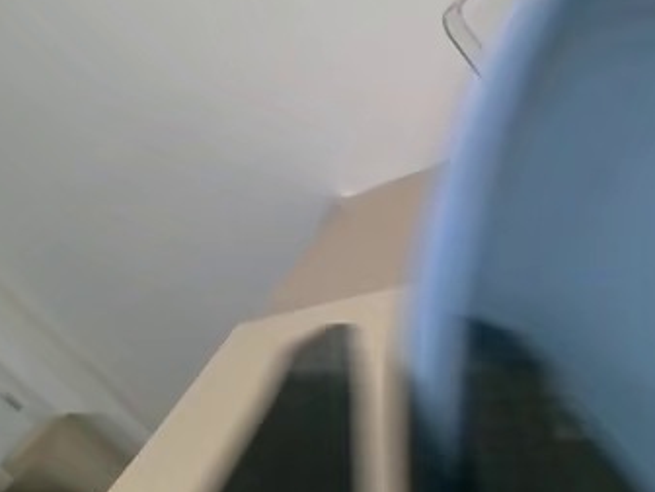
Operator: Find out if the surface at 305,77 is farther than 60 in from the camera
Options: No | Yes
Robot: No
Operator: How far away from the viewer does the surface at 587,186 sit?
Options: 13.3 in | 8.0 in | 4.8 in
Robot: 4.8 in
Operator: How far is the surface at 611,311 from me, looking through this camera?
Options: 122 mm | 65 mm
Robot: 122 mm
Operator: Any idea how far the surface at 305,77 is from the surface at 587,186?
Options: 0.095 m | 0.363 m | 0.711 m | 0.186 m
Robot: 0.711 m
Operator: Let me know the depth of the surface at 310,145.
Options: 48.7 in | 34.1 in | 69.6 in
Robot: 34.1 in
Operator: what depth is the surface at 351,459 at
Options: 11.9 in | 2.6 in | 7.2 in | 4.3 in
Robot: 2.6 in
